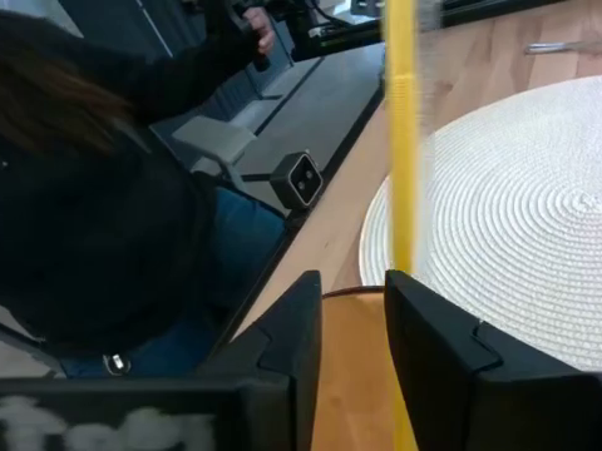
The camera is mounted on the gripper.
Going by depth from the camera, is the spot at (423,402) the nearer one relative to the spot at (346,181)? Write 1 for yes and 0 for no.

1

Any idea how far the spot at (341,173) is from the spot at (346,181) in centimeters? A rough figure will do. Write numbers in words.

Two centimetres.

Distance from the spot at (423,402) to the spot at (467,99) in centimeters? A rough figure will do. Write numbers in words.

Forty-six centimetres.

